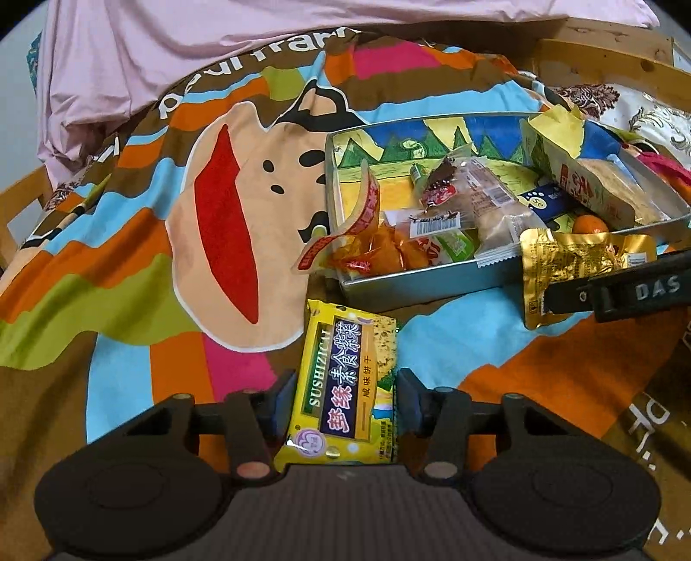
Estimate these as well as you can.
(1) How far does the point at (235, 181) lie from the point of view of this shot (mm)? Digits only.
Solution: 277
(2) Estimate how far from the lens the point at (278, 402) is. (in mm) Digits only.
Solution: 110
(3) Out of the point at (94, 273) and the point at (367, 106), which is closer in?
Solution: point at (94, 273)
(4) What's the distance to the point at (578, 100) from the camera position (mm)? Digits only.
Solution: 368
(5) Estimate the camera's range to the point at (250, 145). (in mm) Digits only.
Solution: 312
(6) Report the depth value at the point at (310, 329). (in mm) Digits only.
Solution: 166
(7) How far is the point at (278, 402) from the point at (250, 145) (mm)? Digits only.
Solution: 301
